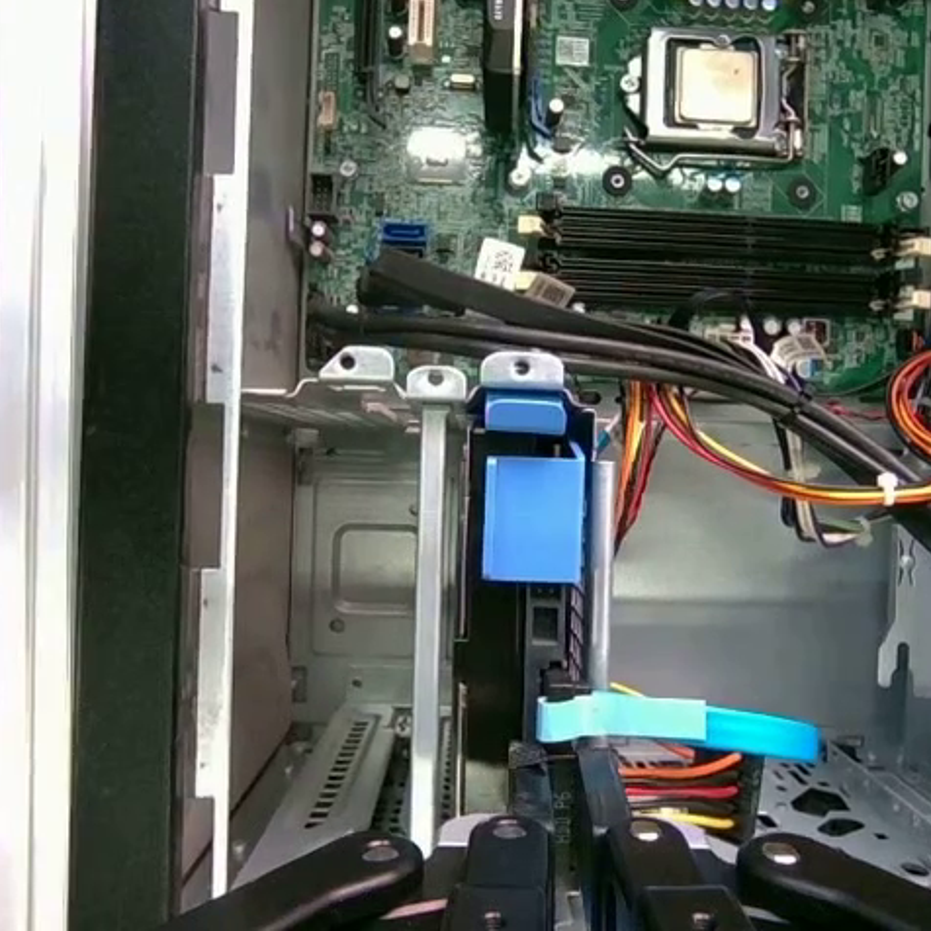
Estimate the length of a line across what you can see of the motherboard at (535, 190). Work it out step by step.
Actual size: about 24.5 cm
Endpoints: (310, 190), (920, 190)
Size in pixels = 920 - 310 = 610 px
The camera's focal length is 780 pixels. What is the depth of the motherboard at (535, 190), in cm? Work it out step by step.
Distance = focal length * actual size / size in pixels = 780 * 24.5 / 610 = 31.3 cm
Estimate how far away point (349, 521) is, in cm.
31.2
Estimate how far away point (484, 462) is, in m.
0.165
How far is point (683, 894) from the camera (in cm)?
8.9
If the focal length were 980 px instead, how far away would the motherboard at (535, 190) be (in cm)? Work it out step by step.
Distance = focal length * actual size / size in pixels = 980 * 24.5 / 610 = 39.4 cm
